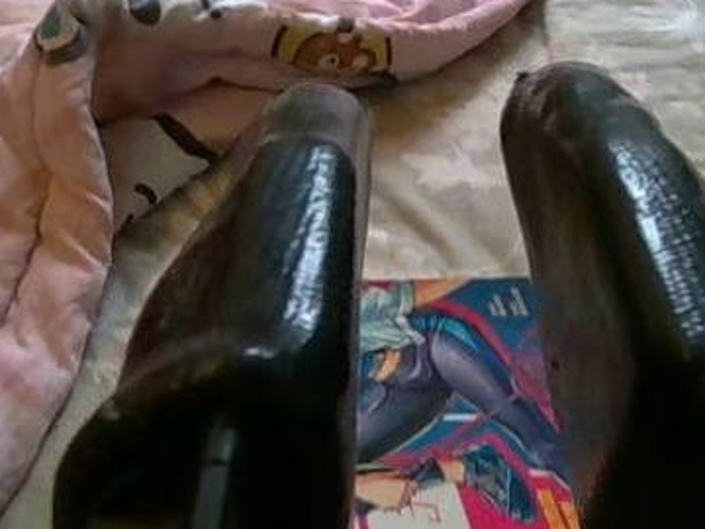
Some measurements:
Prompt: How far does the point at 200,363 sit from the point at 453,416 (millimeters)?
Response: 306 mm

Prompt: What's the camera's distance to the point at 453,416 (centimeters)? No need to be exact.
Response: 37 cm

